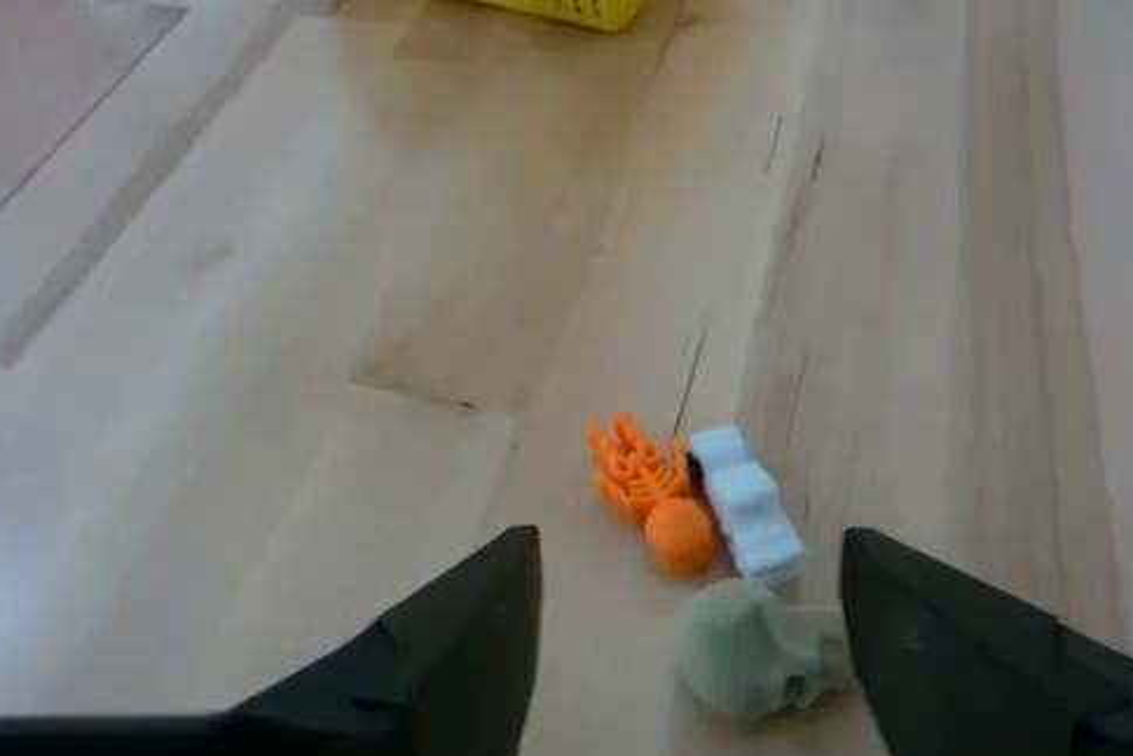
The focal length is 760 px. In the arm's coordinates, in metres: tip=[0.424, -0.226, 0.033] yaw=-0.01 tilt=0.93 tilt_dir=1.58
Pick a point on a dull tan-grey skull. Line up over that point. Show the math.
Dull tan-grey skull: at (754, 651)
Spot straight below the gripper: (688, 615)
Error right in the picture ~ 0.011 m
Error up in the picture ~ -0.006 m
Picture right, in the arm's axes = (cos(yaw), sin(yaw)) = (cos(-0.01), sin(-0.01)) = (1.000, -0.010)
Picture up, in the arm's axes = (-sin(yaw), cos(yaw)) = (0.010, 1.000)
Move = error right * picture right + error up * picture up = 0.011 * (1.000, -0.010) + (-0.006) * (0.010, 1.000) = (0.011, -0.006) m
Goal = tip + move = (0.424, -0.226) + (0.011, -0.006) = (0.435, -0.232) m
Distance to move = sqrt(0.011**2 + (-0.006)**2) = 0.013 m
Lined up to begin with (within 0.02 m)? 0.013 < 0.02, so yes
